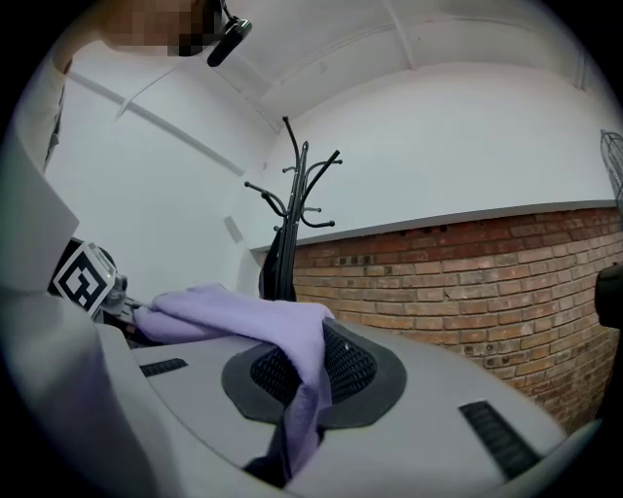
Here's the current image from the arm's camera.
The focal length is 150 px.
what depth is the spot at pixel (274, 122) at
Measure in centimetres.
150.2
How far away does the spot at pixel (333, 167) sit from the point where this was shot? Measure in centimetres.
82.2
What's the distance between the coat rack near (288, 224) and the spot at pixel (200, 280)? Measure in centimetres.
92.0
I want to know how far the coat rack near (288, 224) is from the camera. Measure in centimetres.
43.8
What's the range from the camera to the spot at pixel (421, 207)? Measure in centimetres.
48.7
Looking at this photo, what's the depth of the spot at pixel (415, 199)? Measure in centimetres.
50.9
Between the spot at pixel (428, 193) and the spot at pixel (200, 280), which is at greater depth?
spot at pixel (200, 280)
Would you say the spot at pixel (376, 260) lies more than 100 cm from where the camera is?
nope
